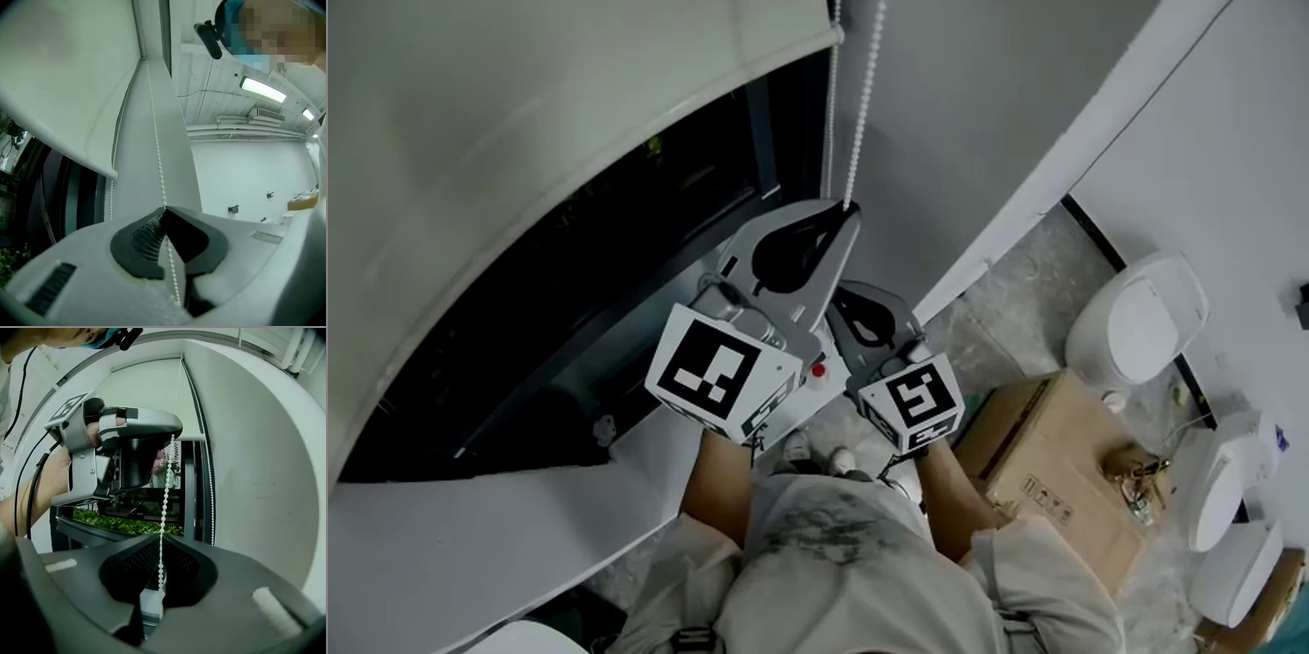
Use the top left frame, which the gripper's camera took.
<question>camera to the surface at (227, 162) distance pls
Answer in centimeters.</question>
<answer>174.5</answer>
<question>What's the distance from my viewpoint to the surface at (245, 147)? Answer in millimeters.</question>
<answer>1822</answer>
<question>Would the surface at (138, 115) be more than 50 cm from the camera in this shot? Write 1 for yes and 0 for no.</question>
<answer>0</answer>
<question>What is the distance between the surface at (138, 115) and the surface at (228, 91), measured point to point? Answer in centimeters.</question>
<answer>177.6</answer>
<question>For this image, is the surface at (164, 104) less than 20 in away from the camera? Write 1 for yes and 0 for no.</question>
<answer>1</answer>
